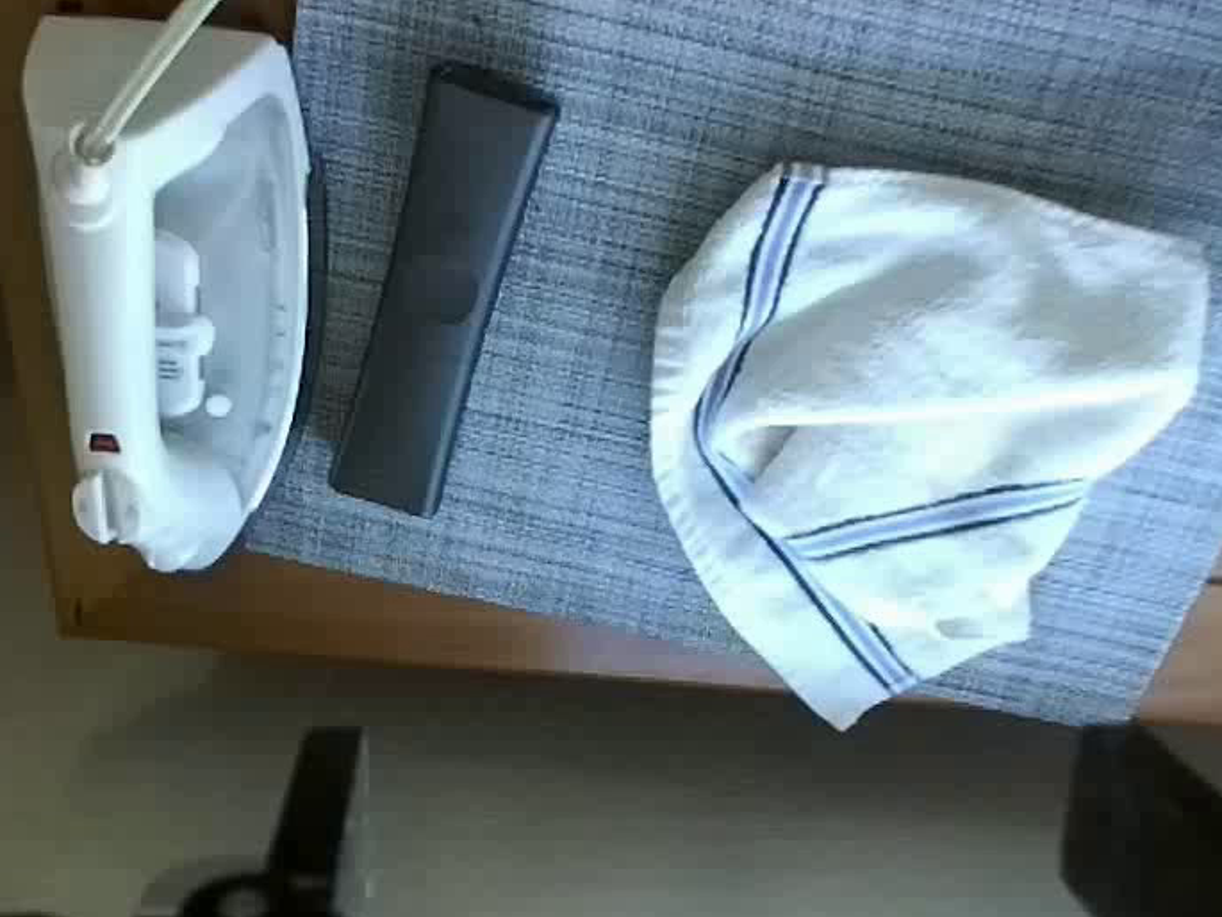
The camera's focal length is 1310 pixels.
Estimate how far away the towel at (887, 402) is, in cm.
56.5
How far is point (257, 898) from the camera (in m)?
0.115
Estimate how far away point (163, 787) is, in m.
0.698
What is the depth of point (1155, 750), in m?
0.145
